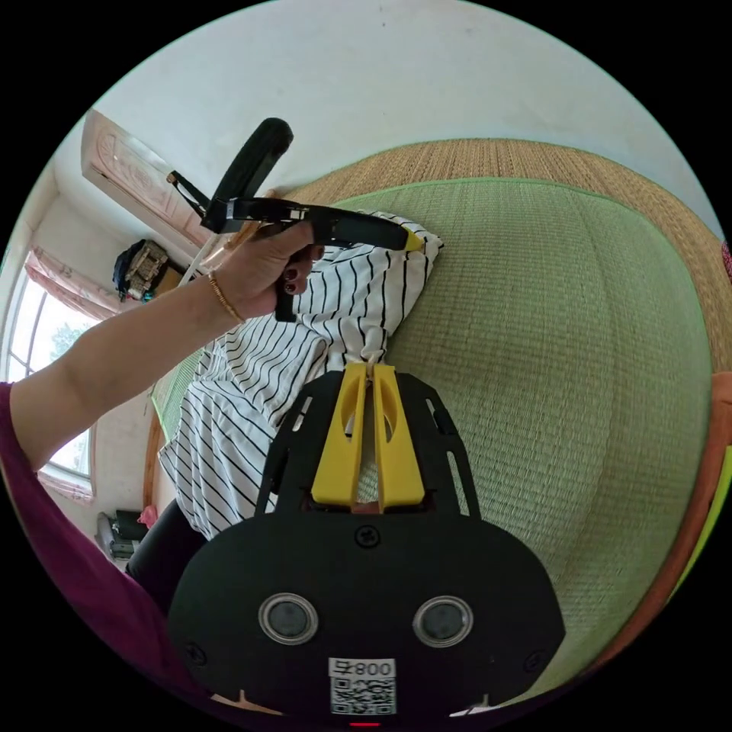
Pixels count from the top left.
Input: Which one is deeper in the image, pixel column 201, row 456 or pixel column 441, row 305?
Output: Pixel column 201, row 456
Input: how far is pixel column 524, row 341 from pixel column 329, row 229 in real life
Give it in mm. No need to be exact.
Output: Approx. 189 mm
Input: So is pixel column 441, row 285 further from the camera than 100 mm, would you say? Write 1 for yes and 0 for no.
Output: 1
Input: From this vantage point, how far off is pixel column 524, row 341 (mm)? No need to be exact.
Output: Approx. 153 mm
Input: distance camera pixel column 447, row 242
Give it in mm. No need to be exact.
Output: Approx. 226 mm
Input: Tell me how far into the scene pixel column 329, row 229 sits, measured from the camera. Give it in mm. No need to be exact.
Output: Approx. 152 mm
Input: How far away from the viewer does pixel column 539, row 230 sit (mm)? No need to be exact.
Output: Approx. 170 mm
